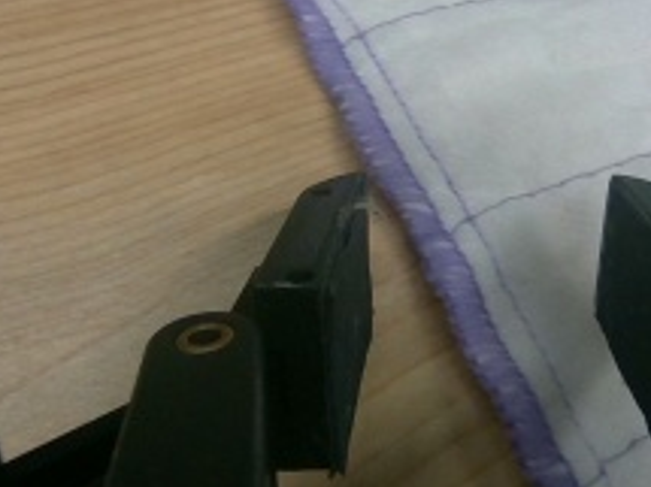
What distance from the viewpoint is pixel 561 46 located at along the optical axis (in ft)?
0.433

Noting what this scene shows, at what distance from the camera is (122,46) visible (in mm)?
129

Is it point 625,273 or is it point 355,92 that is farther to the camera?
point 355,92

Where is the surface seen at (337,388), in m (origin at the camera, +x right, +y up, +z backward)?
(0.002, -0.016, -0.075)

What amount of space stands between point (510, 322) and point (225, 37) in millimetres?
77

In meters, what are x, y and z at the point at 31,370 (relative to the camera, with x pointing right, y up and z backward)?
(-0.042, -0.018, -0.105)

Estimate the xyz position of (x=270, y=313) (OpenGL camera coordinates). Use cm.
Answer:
(-0.5, -0.7, -7.3)

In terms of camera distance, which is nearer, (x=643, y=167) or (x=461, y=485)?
(x=461, y=485)

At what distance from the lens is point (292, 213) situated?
0.288 feet

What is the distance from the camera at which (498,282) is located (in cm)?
11.0

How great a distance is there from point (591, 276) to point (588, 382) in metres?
0.019

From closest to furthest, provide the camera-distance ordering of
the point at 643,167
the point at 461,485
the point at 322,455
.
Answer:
the point at 322,455 < the point at 461,485 < the point at 643,167

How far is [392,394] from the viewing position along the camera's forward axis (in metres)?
0.103

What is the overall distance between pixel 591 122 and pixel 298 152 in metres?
0.059

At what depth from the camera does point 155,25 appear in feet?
0.433

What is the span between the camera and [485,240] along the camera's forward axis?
114 millimetres

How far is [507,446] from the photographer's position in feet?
0.327

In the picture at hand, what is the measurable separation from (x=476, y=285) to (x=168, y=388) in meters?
0.061

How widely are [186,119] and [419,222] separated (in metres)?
0.046

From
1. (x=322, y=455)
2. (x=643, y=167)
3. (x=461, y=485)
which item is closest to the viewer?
(x=322, y=455)

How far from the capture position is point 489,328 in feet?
0.351

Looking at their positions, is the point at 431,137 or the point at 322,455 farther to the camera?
the point at 431,137

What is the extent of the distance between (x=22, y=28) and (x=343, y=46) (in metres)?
0.060
